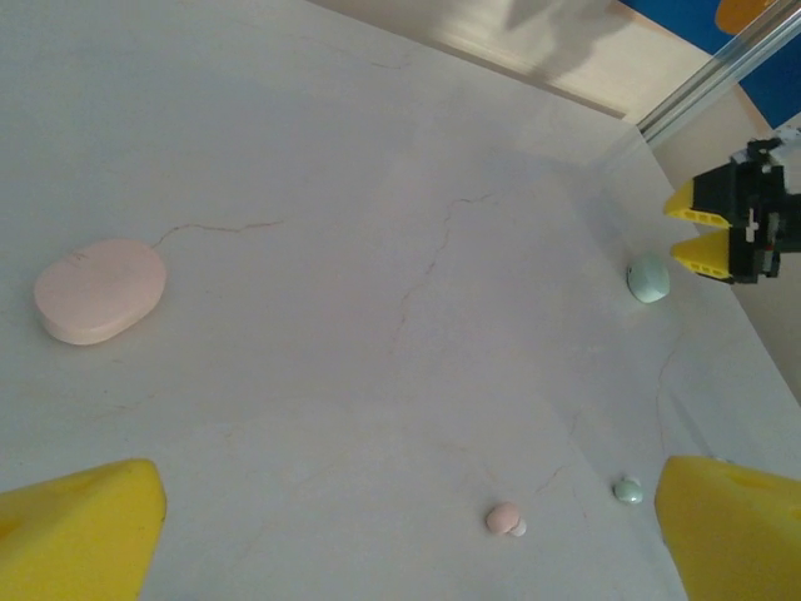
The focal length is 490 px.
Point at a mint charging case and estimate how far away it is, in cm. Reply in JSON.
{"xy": [648, 278], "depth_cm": 51.9}
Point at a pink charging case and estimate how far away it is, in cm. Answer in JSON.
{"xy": [100, 291], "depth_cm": 23.2}
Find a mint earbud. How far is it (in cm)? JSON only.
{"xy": [627, 490], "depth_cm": 36.9}
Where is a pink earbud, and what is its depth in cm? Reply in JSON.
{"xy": [503, 517], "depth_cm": 30.0}
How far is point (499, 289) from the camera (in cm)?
41.8
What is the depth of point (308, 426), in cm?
27.7
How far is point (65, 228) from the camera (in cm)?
26.2
